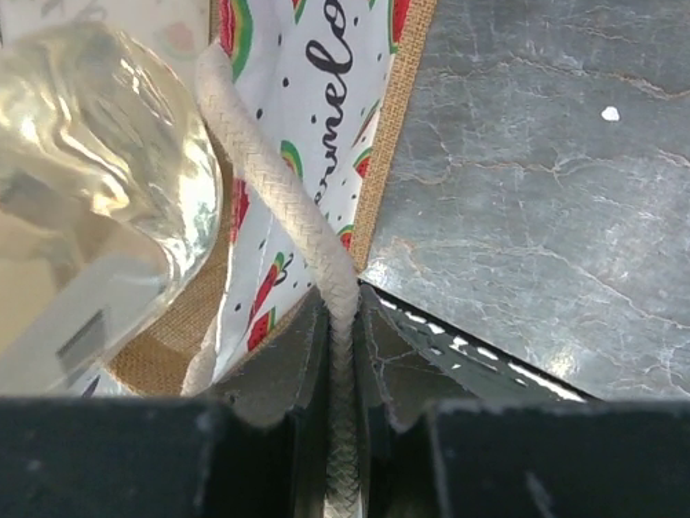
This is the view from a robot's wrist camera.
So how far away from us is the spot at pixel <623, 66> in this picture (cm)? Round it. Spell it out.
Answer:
Twenty-two centimetres
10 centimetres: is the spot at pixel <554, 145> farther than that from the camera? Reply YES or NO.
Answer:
YES
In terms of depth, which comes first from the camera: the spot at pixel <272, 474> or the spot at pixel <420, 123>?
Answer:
The spot at pixel <272, 474>
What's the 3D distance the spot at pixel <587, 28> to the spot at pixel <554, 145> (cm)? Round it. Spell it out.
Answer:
Five centimetres
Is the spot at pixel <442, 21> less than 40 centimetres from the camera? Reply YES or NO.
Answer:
YES
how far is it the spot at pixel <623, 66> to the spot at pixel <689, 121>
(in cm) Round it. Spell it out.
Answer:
Four centimetres
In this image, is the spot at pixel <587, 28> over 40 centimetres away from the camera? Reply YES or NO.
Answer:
NO
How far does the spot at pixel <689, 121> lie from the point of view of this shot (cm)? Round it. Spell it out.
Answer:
Twenty-two centimetres
